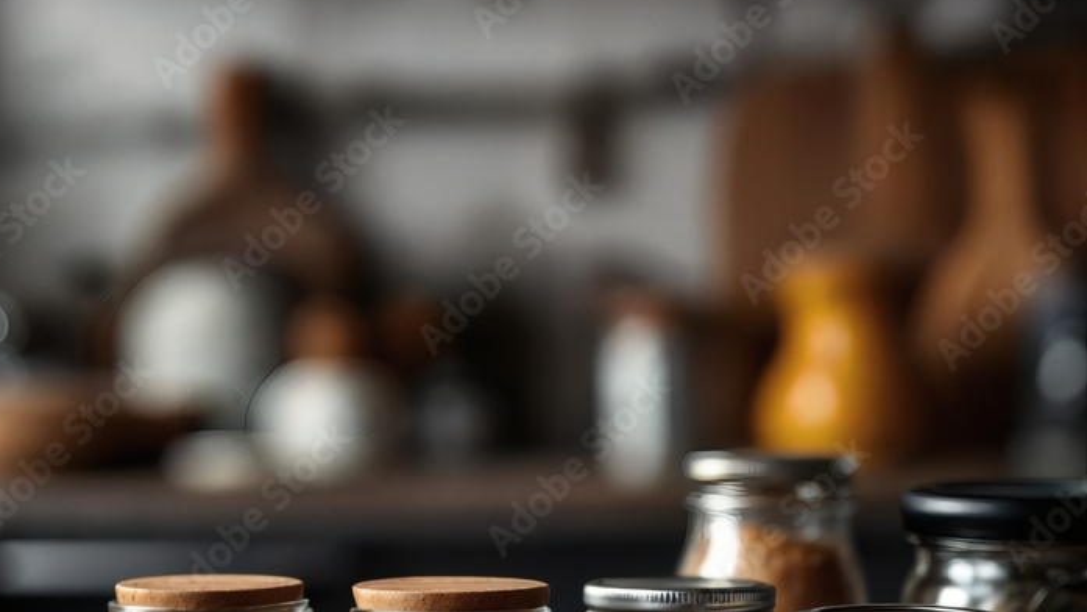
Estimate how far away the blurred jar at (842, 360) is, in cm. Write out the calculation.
Opposite edges: (833, 255), (833, 454)
Real size ≈ 29.4 cm
Size in the image = 454 − 255 = 199 px
Focal length ≈ 1730 px
Depth = focal length × real size / size in the image = 1730 × 29.4 / 199 = 255.6 cm
